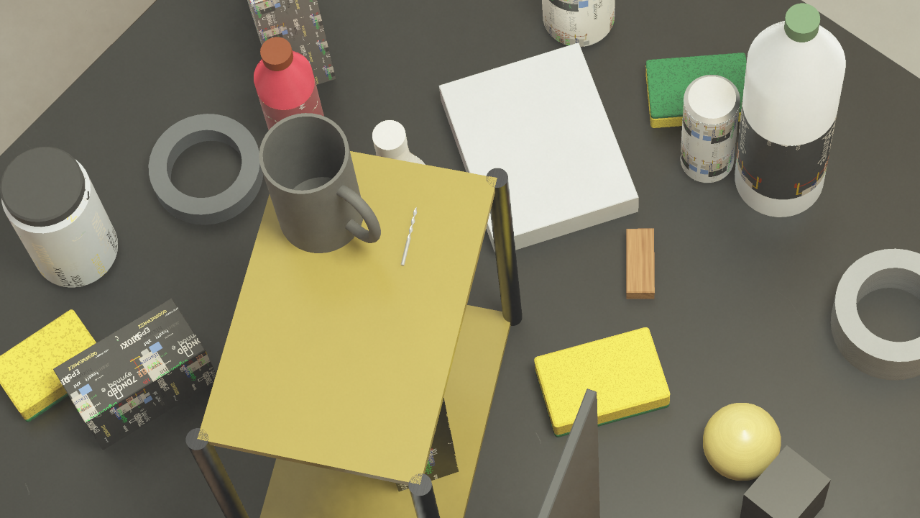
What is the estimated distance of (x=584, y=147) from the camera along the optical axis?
220.9 centimetres

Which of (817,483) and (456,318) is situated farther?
(817,483)

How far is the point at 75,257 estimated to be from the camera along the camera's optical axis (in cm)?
215.6

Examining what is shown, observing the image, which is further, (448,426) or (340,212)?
(448,426)

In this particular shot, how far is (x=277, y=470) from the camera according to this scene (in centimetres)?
211.9

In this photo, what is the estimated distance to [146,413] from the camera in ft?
7.011

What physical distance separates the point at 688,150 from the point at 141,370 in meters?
0.567

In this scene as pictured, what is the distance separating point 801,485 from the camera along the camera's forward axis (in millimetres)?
2007

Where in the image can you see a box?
(543, 143)

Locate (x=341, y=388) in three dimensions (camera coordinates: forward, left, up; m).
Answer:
(1.829, 0.097, -0.105)

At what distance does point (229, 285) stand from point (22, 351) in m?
0.211

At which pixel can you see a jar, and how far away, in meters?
[58, 216], 2.084 meters

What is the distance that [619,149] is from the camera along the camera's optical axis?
7.237ft

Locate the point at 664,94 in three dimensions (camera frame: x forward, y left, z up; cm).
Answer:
(223.6, -20.4, 16.4)

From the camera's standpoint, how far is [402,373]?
1831 mm

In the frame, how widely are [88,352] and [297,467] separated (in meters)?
0.225

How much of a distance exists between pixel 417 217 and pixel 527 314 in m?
0.320

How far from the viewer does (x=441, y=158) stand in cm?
225.3

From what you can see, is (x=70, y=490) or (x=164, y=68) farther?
(x=164, y=68)
